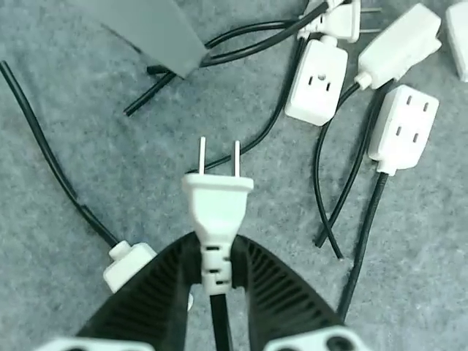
Estimate the socket's real width, not how big it looks in the image. Measure in metres. Answer in a sentence. -> I'd put it at 0.031 m.
How far from the camera would you say the plug is (metres)? Tell me briefly. -> 0.114 m from the camera.
Measure the straight-line distance from the plug at (218, 199) to the socket at (316, 80). Measure in metres. Tell me briefly. -> Approximately 0.129 m.
How long do you think the socket is (metres)? Tell me briefly. -> Around 0.050 m, longest side.
depth of the socket
Measure in metres. Tell me briefly. -> 0.208 m or so.
